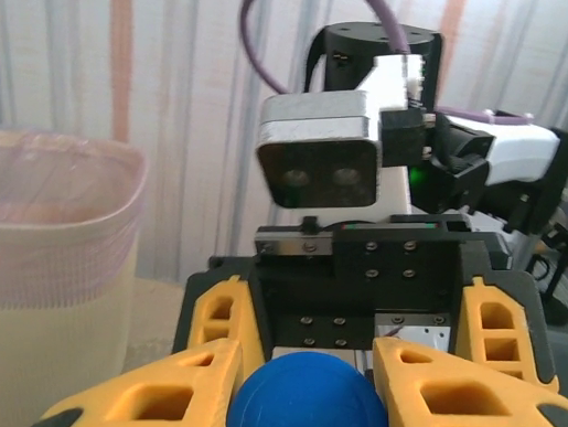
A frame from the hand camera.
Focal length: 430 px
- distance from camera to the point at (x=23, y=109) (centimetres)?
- Approximately 77.4 cm.
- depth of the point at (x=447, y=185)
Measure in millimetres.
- Approximately 270 mm.
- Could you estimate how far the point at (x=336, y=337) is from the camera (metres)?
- Approximately 0.210 m.
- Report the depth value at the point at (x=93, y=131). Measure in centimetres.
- Approximately 78.5 cm.
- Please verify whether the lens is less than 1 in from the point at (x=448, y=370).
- No.
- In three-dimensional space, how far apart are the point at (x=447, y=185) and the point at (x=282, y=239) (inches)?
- Approximately 5.2 in.
